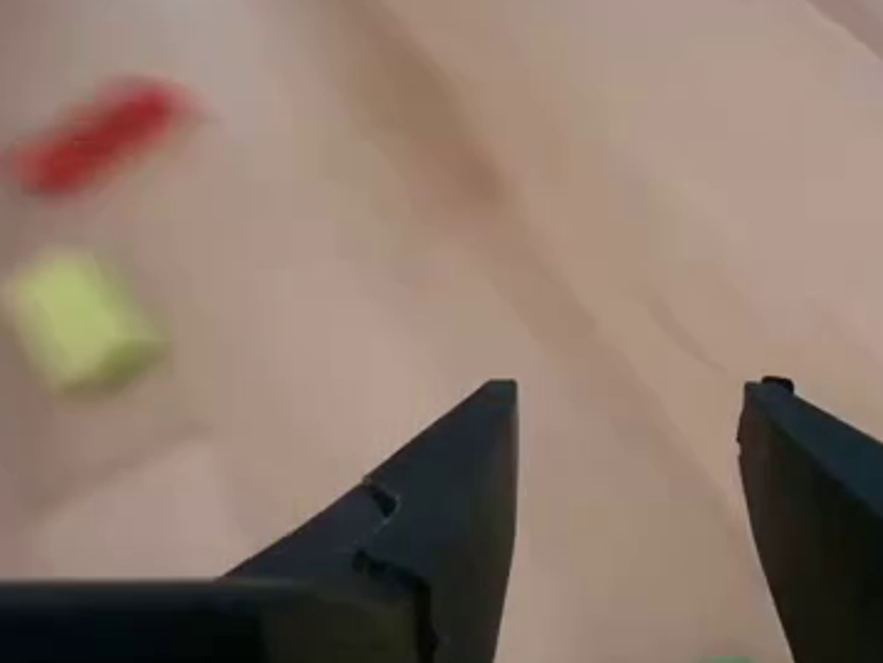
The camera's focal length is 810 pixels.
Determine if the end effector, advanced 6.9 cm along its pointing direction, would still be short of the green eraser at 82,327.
Yes

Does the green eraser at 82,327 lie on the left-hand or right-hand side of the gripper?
The answer is left.

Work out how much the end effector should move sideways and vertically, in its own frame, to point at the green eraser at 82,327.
The gripper should go 13.4 cm left and 2.9 cm down.

